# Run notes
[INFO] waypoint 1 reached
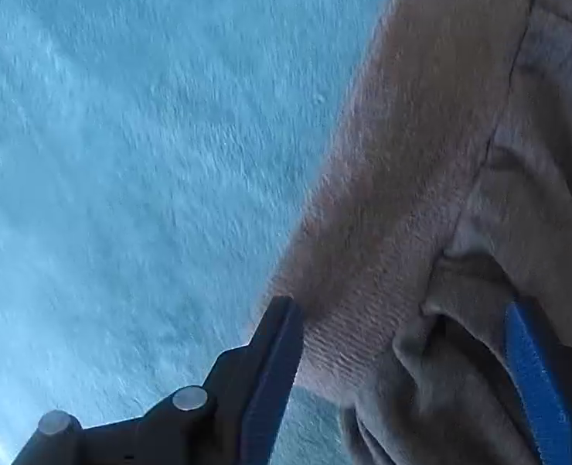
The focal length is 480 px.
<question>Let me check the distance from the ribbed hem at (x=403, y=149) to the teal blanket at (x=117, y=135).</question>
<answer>The distance of the ribbed hem at (x=403, y=149) from the teal blanket at (x=117, y=135) is about 99 mm.</answer>
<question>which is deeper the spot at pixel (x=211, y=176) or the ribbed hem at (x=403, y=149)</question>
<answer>Of the spot at pixel (x=211, y=176) and the ribbed hem at (x=403, y=149), the camera is farther from the spot at pixel (x=211, y=176).</answer>
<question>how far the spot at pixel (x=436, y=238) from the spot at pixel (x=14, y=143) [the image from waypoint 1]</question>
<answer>The straight-line distance between the spot at pixel (x=436, y=238) and the spot at pixel (x=14, y=143) is 148 mm.</answer>
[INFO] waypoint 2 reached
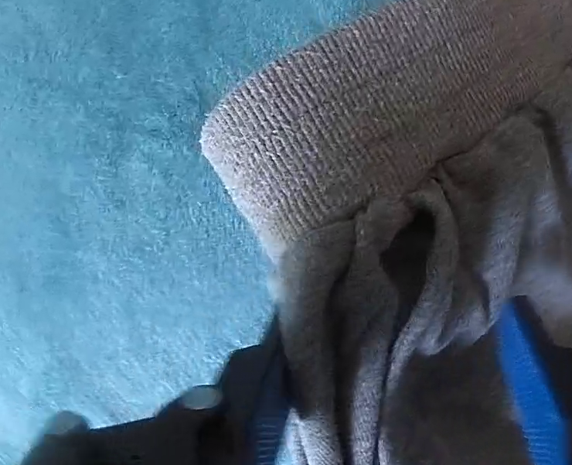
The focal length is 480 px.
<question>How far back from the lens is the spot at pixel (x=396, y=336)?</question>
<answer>The depth of the spot at pixel (x=396, y=336) is 122 mm.</answer>
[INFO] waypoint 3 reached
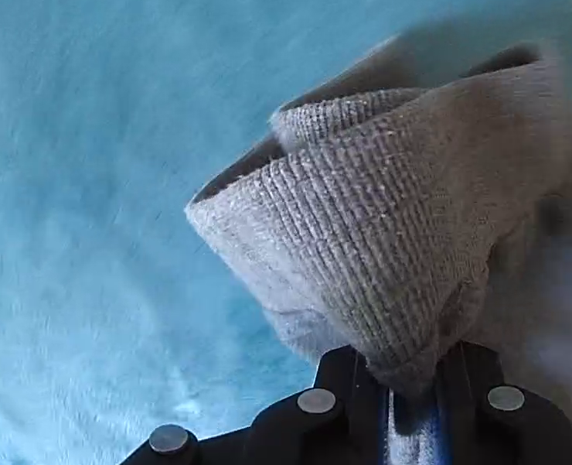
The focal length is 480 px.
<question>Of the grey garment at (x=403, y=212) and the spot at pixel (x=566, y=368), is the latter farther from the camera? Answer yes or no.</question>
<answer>Yes</answer>
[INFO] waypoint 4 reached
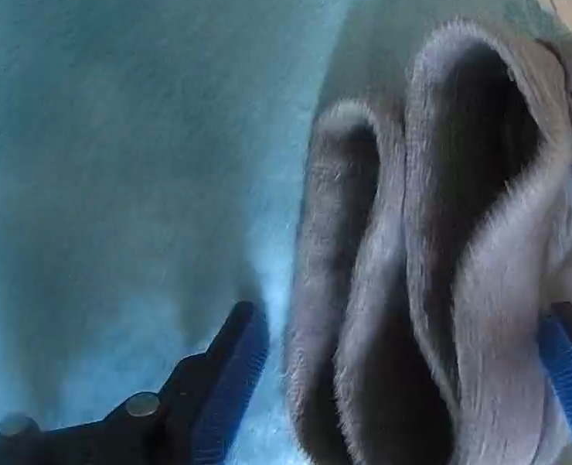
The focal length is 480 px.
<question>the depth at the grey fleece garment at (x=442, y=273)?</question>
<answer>The grey fleece garment at (x=442, y=273) sits 107 mm from the camera.</answer>
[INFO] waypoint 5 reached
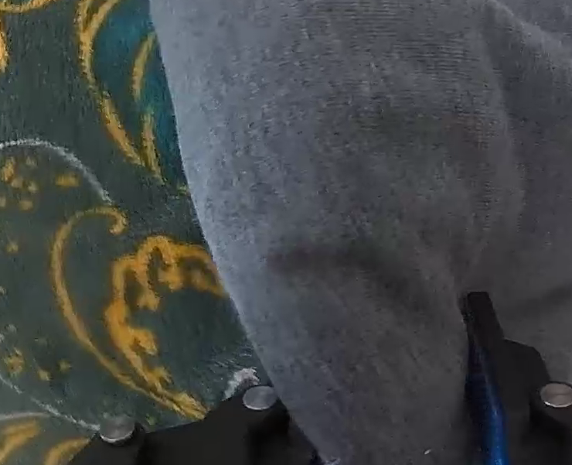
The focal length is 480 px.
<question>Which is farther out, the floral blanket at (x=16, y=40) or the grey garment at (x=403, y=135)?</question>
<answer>Of the pair the floral blanket at (x=16, y=40) and the grey garment at (x=403, y=135), the one farther out is the floral blanket.</answer>
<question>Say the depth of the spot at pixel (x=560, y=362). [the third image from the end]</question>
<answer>The camera sees the spot at pixel (x=560, y=362) at a depth of 166 mm.</answer>
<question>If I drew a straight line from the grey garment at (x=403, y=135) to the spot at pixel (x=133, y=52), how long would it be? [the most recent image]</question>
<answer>As the crow flies, the grey garment at (x=403, y=135) to the spot at pixel (x=133, y=52) is 98 mm.</answer>
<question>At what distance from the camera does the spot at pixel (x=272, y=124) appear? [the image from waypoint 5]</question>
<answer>From the lens, the spot at pixel (x=272, y=124) is about 87 mm away.</answer>
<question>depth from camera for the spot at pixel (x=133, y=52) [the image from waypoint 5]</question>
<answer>From the lens, the spot at pixel (x=133, y=52) is about 141 mm away.</answer>
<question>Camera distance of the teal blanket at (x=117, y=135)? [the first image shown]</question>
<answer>The z-distance from the camera to the teal blanket at (x=117, y=135) is 157 mm.</answer>
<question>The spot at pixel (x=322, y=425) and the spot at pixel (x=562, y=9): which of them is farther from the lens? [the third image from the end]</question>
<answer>Between the spot at pixel (x=322, y=425) and the spot at pixel (x=562, y=9), the greater distance from the camera belongs to the spot at pixel (x=562, y=9).</answer>
